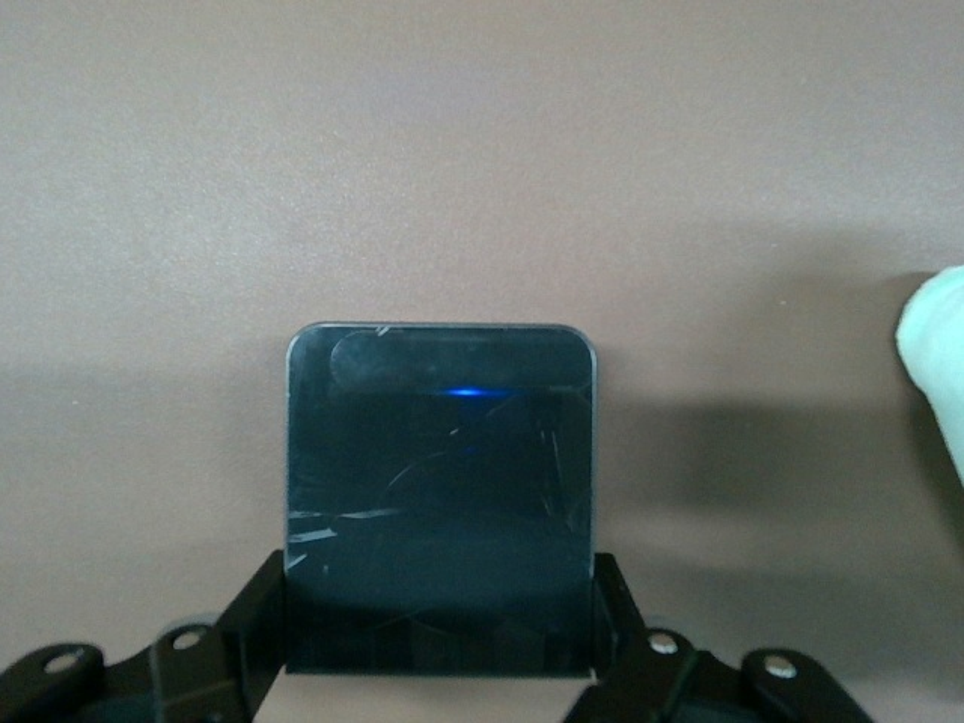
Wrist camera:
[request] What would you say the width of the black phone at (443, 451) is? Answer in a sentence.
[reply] The width of the black phone at (443, 451) is 72 mm.
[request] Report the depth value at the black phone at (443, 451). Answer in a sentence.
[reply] The camera is separated from the black phone at (443, 451) by 137 mm.
